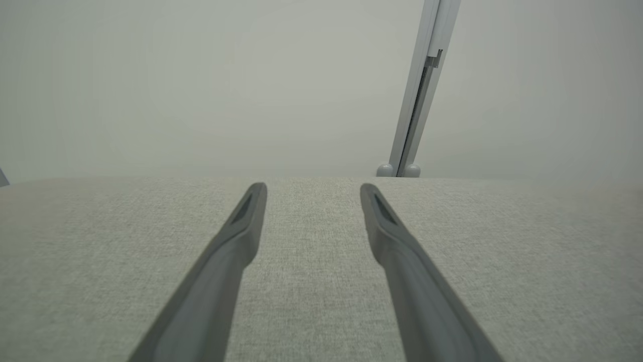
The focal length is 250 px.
Question: How far does point 227,192 lie from the point of view of this shot?
Answer: 0.268 m

Question: Does point 292,298 appear deeper in the image than point 208,79? True or false?
Answer: False

Question: Determine whether point 262,261 or point 303,158 is closer to the camera.
Answer: Point 262,261

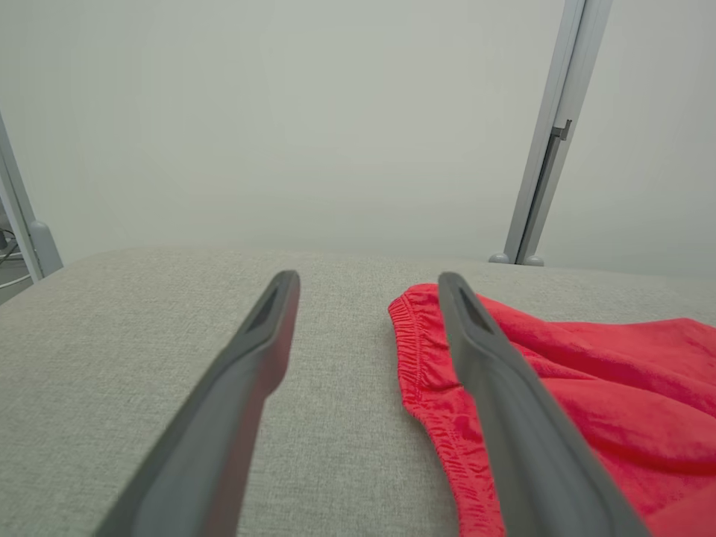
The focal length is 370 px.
Question: How far does point 169,227 lie from the point of view of this shot?
Answer: 0.784 m

Question: Does point 207,418 appear deeper in the image than point 11,221? True or false?
Answer: False

Question: Determine whether point 369,501 or point 154,395 is closer to the camera.
Answer: Point 369,501

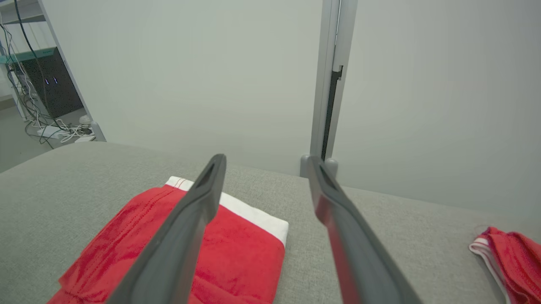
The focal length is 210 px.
Question: How far does point 301,78 lie from the point of view of this shot?
Answer: 0.530 m

Question: Does point 104,194 appear deeper in the image than the garment at 236,249? True or false?
Answer: True

Question: Determine whether point 235,230 or point 348,124 is closer to the camera.
Answer: Point 235,230

